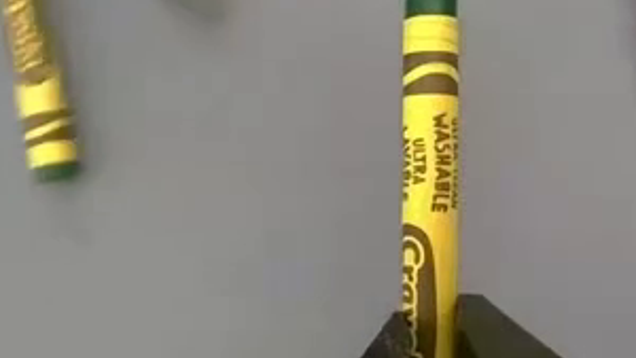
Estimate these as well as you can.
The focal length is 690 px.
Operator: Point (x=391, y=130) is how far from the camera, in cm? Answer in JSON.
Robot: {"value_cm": 14.2}
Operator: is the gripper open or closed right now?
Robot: mostly closed, around a crayon
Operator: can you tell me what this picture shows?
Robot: two crayons with yellow wrappers and green ends over a plain grey surface, one of them between dark gripper tips at the bottom.
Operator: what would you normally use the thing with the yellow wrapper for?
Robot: it's used for drawing and coloring.
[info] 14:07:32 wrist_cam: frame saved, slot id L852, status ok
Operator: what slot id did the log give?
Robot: the log gave slot id L852.
